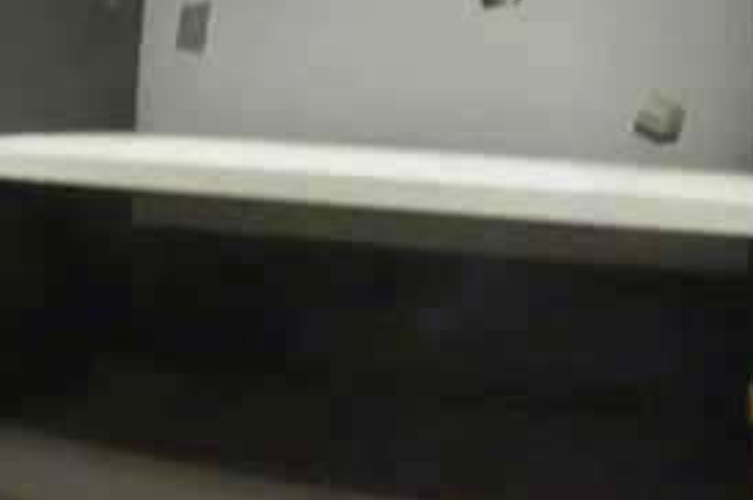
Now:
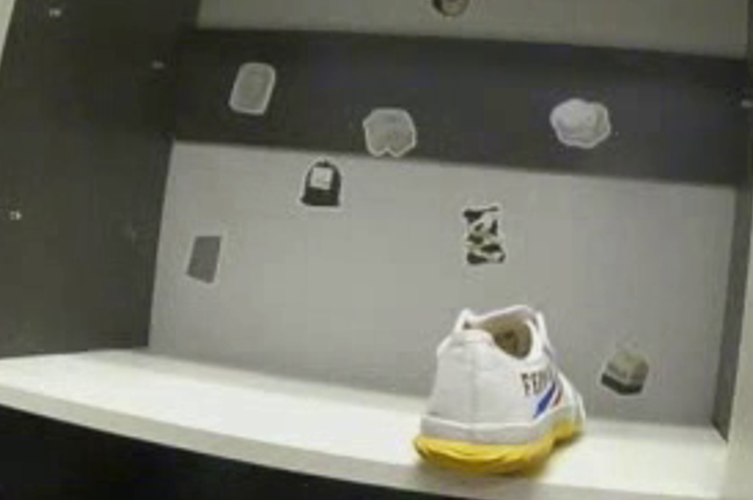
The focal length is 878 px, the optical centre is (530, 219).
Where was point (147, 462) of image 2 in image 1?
[131, 247]
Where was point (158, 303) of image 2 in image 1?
[144, 79]
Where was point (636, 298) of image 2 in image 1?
[668, 35]
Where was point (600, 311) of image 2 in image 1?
[629, 51]
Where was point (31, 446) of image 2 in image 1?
[0, 232]
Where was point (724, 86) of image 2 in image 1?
out of view
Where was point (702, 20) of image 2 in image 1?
out of view
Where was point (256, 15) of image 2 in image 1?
out of view
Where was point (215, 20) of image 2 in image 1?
out of view
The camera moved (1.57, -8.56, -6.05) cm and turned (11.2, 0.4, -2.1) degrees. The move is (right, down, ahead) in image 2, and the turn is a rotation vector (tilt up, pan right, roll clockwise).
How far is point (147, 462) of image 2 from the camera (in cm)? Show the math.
In image 1: (131, 247)
Lens distortion: too large to triangulate
Depth ≈ 70.8 cm
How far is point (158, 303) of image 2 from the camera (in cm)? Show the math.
In image 1: (144, 79)
Lens distortion: too large to triangulate
Depth ≈ 75.3 cm
